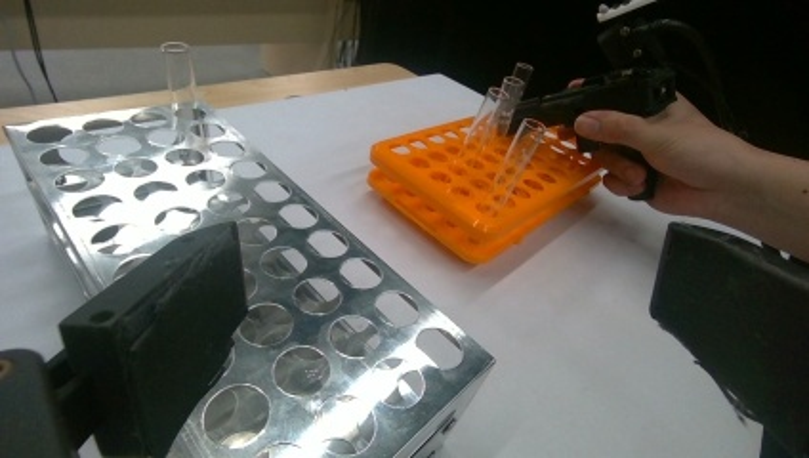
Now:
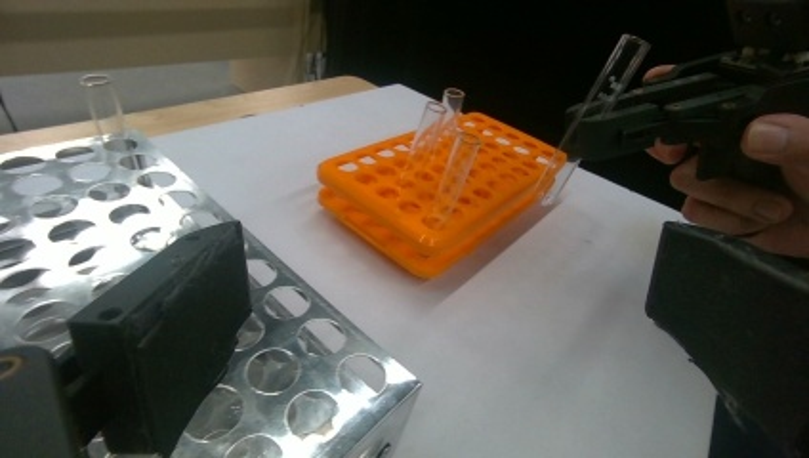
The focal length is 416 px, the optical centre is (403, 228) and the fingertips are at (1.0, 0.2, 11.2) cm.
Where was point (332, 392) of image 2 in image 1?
[412, 360]
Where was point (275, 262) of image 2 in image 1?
[346, 234]
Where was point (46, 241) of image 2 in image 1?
[133, 199]
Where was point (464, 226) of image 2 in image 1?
[516, 215]
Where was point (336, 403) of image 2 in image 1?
[417, 370]
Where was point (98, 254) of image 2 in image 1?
[176, 215]
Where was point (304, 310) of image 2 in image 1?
[377, 281]
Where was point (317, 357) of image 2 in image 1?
[394, 327]
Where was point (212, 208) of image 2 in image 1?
[281, 179]
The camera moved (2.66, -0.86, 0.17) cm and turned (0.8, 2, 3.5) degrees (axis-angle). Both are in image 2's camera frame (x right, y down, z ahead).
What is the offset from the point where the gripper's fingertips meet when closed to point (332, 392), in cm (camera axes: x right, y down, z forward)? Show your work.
Same point in image 1: (412, 360)
Lens distortion: small
Corrected for the turn = (412, 360) rotated by (-0.8, -2, -3.5) degrees = (406, 366)
Shift in x = 406 - 332 = 74 px
Pixels from centre = 406 - 403 = 3 px
Depth = (focal length · move right - pixels from centre · move ahead) / shift = (416 · 2.66 - 3 · 0.17) / 74 = (1106.56 - 0.51) / 74 = 1106.05 / 74 = 14.9 cm
Right of the camera = (x - centre x) · depth / focal length = (332 - 403) · 14.9 / 416 = -2.5 cm
Down from the camera = (y - centre y) · depth / focal length = (392 - 228) · 14.9 / 416 = 5.9 cm
From the fingertips = (right, down, depth) - fingertips = (-2.5, 5.9, 14.9) - (1.0, 0.2, 11.2) = (-3.5, 5.7, 3.7) cm
Would closing now pinch that exact spot? no
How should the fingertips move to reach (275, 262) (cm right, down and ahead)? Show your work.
Same point in image 1: (346, 234)
Lens distortion: small
Corrected for the turn = (346, 234) rotated by (-0.8, -2, -3.5) degrees = (332, 244)
Shift in x = 332 - 275 = 57 px
Pixels from centre = 332 - 403 = -71 px
Depth = (focal length · move right - pixels from centre · move ahead) / shift = (416 · 2.66 - (-71) · 0.17) / 57 = (1106.56 - (-12.07)) / 57 = 1118.63 / 57 = 19.6 cm
Right of the camera = (x - centre x) · depth / focal length = (275 - 403) · 19.6 / 416 = -6.0 cm
Down from the camera = (y - centre y) · depth / focal length = (262 - 228) · 19.6 / 416 = 1.6 cm
From the fingertips = (right, down, depth) - fingertips = (-6.0, 1.6, 19.6) - (1.0, 0.2, 11.2) = (-7.0, 1.4, 8.4) cm
Would closing now pinch that exact spot? no
